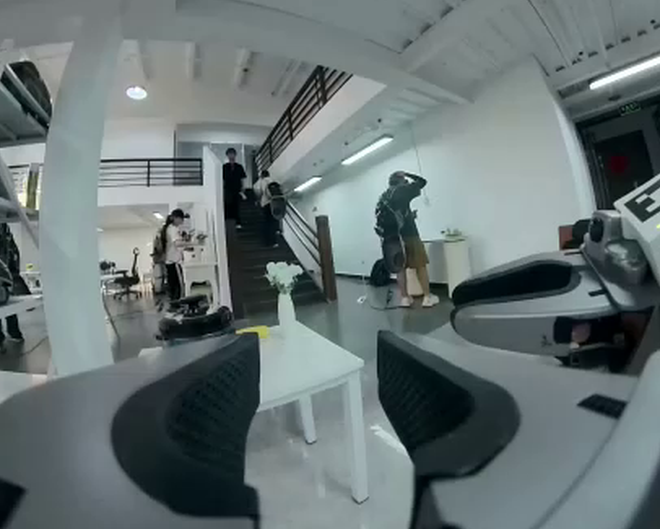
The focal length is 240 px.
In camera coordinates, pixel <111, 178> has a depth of 191 in.
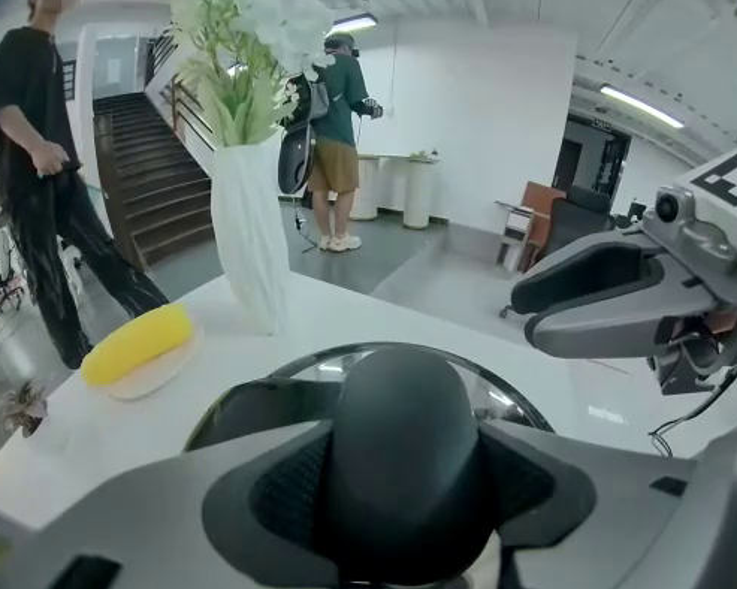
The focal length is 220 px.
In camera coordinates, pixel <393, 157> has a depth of 88 in.
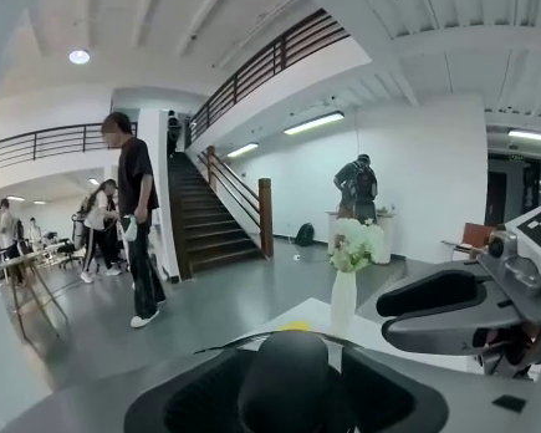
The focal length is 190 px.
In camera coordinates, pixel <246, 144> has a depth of 171 in.
